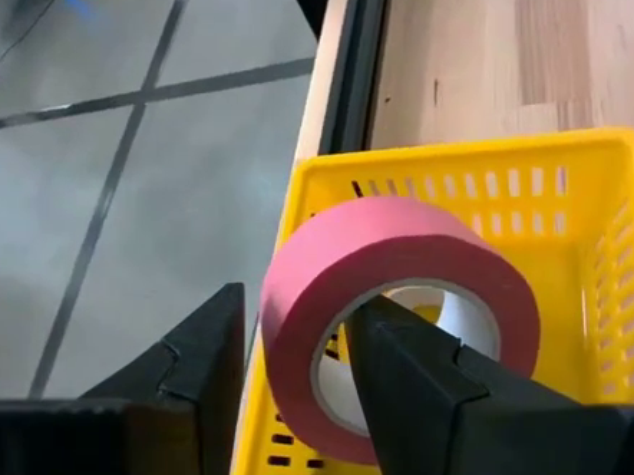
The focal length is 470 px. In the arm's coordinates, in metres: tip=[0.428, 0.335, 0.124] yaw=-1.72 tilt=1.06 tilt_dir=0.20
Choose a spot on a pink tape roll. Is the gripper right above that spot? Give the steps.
Pink tape roll: at (296, 304)
Where the gripper would land: (305, 310)
Error right in the image ≈ 0.005 m
Error up in the image ≈ -0.005 m
Image right, in the arm's axes = (cos(yaw), sin(yaw)) = (cos(-1.72), sin(-1.72)) = (-0.149, -0.989)
Image up, in the arm's axes = (-sin(yaw), cos(yaw)) = (0.989, -0.149)
Move = error right × image right + error up × image up = 0.005 × (-0.149, -0.989) + (-0.005) × (0.989, -0.149) = (-0.006, -0.004) m
Goal = tip + move = (0.428, 0.335) + (-0.006, -0.004) = (0.422, 0.331) m
Length of the move = √((-0.006)² + (-0.004)²) = 0.007 m
Lined up (within 0.02 m)? 0.007 < 0.02, so yes
